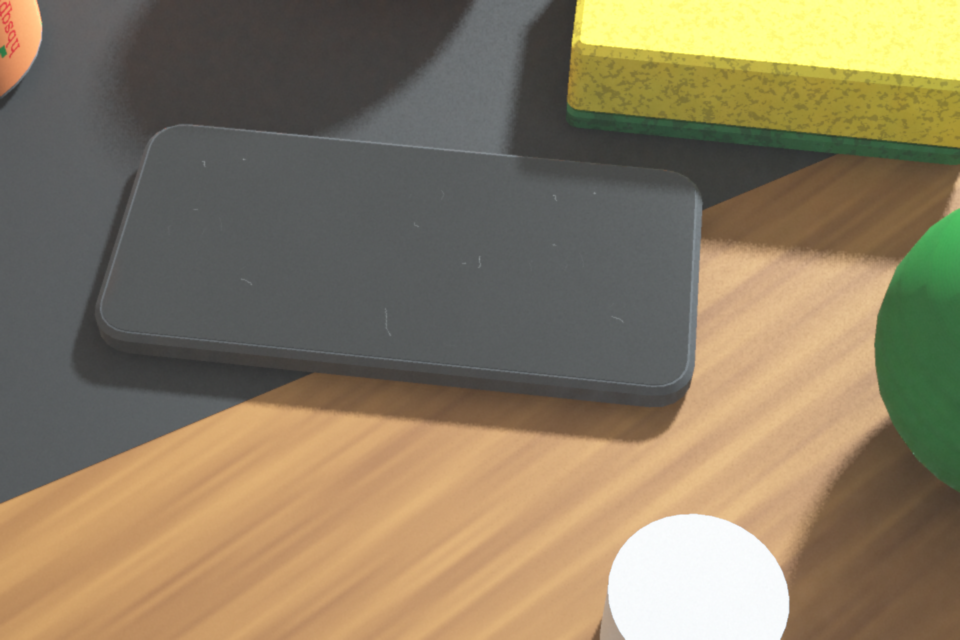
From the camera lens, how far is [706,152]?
16.89 inches

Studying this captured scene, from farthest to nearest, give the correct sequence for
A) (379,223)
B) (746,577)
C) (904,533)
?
1. (379,223)
2. (904,533)
3. (746,577)

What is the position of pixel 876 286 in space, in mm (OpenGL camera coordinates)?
(99, 8, -404)

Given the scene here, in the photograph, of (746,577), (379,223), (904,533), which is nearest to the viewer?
(746,577)

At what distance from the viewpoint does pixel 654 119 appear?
16.83 inches

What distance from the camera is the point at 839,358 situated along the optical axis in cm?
39.1

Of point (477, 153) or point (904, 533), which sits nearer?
point (904, 533)

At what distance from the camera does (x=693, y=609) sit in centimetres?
32.7

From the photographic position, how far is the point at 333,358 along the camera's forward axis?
0.380 metres

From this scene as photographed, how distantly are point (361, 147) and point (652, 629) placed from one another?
6.14 inches

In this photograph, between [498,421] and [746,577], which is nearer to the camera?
[746,577]

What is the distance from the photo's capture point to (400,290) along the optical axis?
39.1cm

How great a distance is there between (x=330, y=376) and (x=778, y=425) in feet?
0.351

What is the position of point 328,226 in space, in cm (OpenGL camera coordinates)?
(-3.8, 2.3, -40.2)

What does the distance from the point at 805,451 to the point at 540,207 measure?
90mm

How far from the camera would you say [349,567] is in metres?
0.357

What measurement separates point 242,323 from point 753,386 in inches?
4.84

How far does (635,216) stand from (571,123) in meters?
0.040

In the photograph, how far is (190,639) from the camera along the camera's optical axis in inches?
13.65

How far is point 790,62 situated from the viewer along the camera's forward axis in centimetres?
40.7

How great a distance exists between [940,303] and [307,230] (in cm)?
15.6

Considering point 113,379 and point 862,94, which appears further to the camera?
point 862,94

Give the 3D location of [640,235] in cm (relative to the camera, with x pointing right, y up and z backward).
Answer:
(4.0, 2.1, -40.2)
